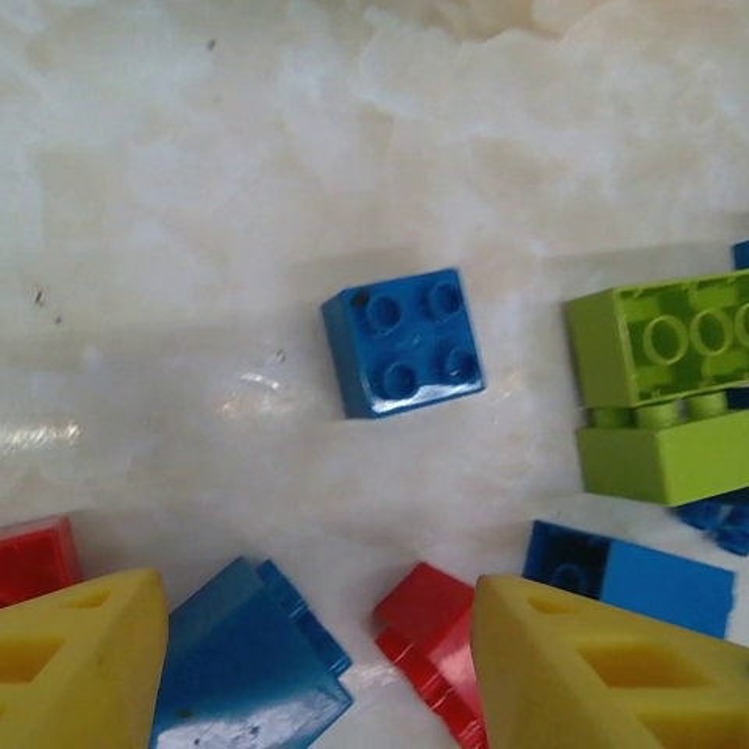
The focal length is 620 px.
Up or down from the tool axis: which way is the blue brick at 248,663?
It's down.
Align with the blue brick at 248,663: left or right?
Hmm, left.
